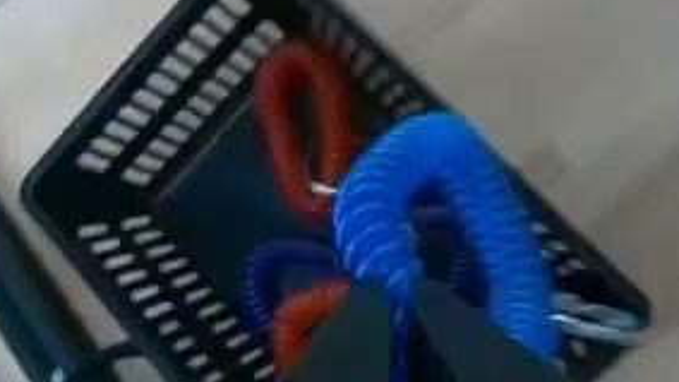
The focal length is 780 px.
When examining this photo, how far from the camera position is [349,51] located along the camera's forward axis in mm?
240

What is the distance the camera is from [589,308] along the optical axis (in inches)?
7.96

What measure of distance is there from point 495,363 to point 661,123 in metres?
0.192

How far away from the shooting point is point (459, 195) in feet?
0.411

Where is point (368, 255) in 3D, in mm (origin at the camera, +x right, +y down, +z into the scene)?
(4, 9, 109)

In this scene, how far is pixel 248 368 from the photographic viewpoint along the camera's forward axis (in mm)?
254

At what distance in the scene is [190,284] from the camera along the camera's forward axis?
26.7 cm

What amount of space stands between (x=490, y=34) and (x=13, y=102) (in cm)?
18.8

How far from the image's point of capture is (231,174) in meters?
0.279

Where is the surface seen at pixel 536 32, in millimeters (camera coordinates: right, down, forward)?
(65, -52, 257)

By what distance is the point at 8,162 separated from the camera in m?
0.306

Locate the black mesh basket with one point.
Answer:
[145, 164]

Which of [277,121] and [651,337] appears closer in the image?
[651,337]

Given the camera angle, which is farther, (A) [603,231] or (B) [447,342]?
(A) [603,231]

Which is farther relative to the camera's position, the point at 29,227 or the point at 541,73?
the point at 29,227

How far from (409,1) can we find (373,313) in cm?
19.5

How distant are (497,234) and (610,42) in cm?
15.2

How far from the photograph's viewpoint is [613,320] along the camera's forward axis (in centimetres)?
19.7
